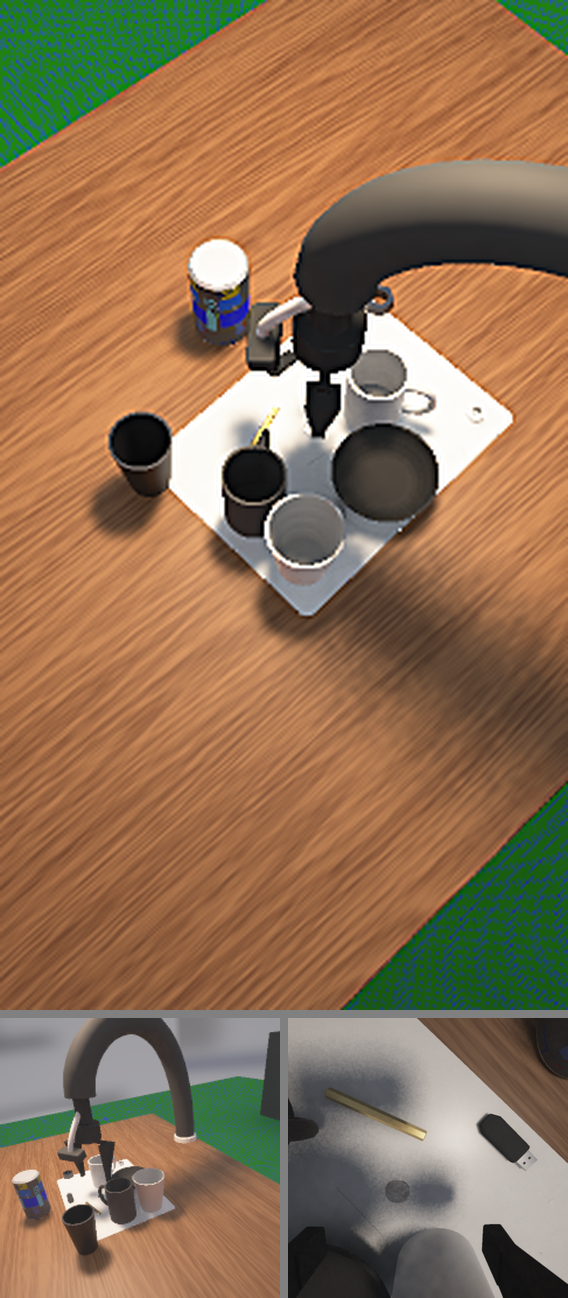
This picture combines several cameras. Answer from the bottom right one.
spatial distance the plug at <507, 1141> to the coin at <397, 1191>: 9 cm
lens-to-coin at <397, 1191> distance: 15 cm
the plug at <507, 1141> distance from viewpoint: 14 cm
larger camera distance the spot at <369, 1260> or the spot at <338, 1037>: The spot at <369, 1260>
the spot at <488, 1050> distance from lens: 14 cm
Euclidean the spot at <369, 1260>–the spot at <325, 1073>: 15 cm
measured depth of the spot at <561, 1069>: 13 cm
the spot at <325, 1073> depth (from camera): 14 cm
